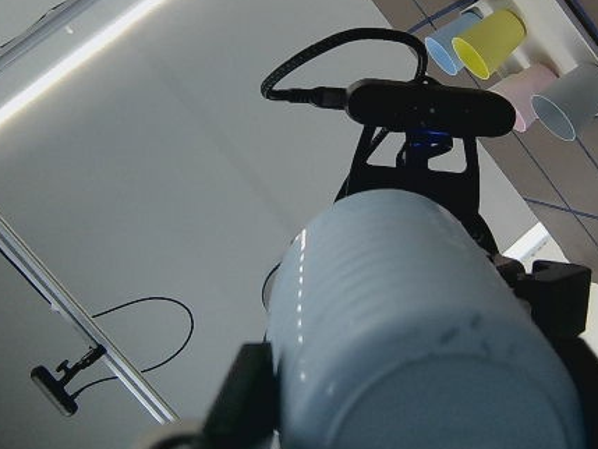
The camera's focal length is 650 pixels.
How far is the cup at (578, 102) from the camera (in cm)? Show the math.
Physical span: about 6.4 cm
Edge pixels: (556, 80), (593, 117)
Span in pixels = sqrt((593 - 556)^2 + (117 - 80)^2) = 52 px
Depth = focal length * physical span / span in pixels = 650 * 6.4 / 52 = 80.0 cm
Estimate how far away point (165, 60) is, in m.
2.402
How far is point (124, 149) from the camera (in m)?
2.405
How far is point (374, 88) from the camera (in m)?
0.329
